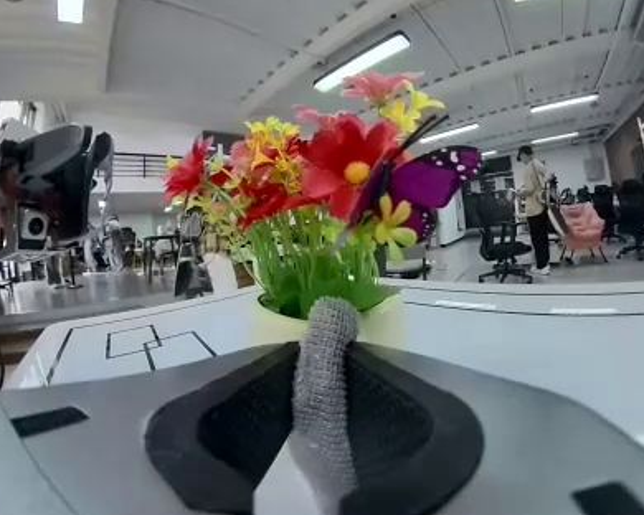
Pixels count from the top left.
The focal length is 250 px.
<question>Depth to pixel column 478, row 32, please. Answer in feet.</question>
<answer>6.2</answer>
<question>When you look at this picture and think about how far things are from the camera, which would you say is nearer, pixel column 449, row 65 or pixel column 524, row 88?</question>
<answer>pixel column 449, row 65</answer>
<question>In this picture, how far from the camera is pixel column 268, row 380, in feet?</question>
<answer>0.3</answer>
